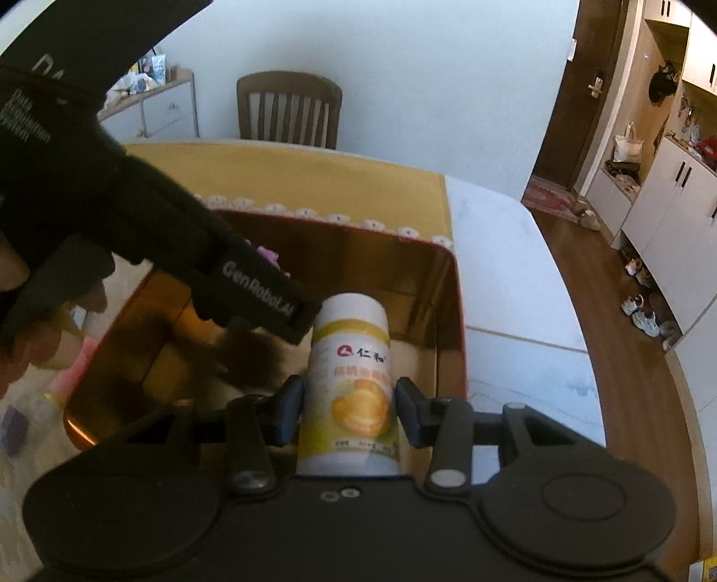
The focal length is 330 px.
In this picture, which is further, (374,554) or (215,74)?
(215,74)

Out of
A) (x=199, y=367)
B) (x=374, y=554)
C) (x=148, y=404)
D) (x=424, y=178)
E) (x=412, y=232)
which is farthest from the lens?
(x=424, y=178)

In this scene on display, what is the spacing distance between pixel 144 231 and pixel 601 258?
2.439 m

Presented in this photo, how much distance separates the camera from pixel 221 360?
0.209 meters

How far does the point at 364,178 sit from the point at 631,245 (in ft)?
7.889

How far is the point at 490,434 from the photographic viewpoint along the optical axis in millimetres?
87

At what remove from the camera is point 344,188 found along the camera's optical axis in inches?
14.89

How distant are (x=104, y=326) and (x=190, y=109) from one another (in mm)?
1154

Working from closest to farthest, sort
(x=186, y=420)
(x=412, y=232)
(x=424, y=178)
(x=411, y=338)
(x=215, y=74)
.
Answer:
1. (x=186, y=420)
2. (x=411, y=338)
3. (x=412, y=232)
4. (x=424, y=178)
5. (x=215, y=74)

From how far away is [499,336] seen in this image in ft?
0.828

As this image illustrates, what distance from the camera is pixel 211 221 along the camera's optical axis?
0.266ft

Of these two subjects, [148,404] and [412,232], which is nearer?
[148,404]

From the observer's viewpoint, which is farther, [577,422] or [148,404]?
[577,422]

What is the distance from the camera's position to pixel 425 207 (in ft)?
1.204

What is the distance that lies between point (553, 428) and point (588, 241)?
246.8 cm

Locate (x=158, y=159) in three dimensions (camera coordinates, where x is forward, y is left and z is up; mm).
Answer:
(423, 301, 230)

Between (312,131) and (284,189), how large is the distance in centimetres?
74.3

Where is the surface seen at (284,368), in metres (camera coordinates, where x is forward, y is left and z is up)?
(0.214, 0.044, -0.041)

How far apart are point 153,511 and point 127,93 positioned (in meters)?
1.233

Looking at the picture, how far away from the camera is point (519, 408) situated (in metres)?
0.084

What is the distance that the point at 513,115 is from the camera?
0.881 m

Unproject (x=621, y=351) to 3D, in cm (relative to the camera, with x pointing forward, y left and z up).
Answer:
(122.7, -132.7, -22.2)

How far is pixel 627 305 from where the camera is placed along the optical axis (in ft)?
4.537
